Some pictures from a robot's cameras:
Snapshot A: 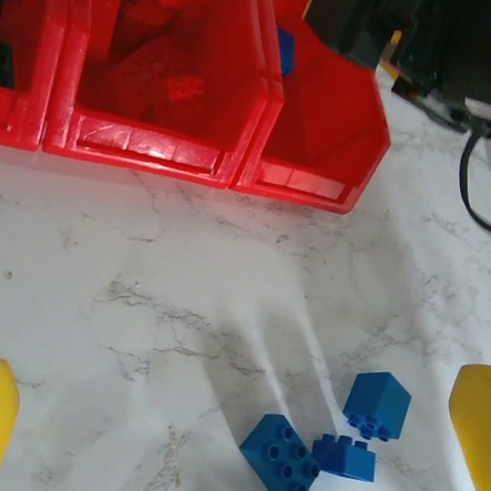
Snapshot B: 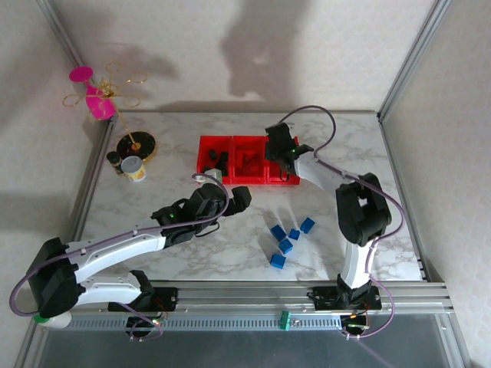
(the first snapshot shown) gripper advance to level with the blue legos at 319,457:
125 mm.
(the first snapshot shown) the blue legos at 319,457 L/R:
Right.
